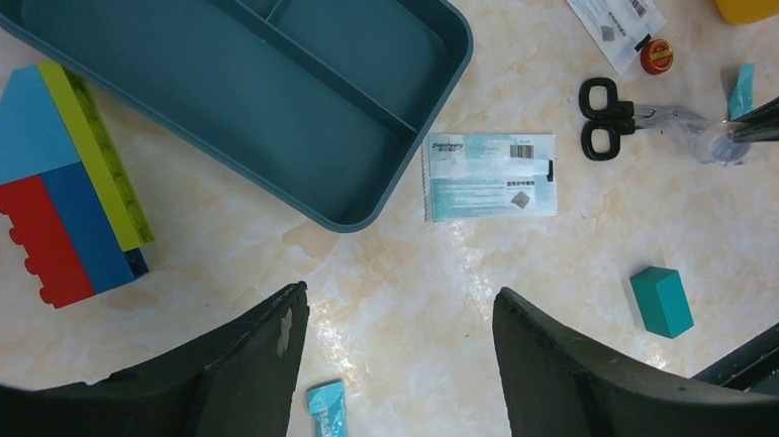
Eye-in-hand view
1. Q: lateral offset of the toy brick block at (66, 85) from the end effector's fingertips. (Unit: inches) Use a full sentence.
The side-to-side move that centers the gripper on the toy brick block at (66, 85) is 6.2 inches to the left.
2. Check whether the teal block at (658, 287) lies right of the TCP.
Yep.
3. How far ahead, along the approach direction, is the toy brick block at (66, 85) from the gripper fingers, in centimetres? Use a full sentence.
Depth-wise, along the approach, the toy brick block at (66, 85) lies in front of the fingers by 11.0 centimetres.
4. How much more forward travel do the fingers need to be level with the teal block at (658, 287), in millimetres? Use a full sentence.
In the gripper's forward direction, the gap from the tips to the teal block at (658, 287) measures 107 millimetres.
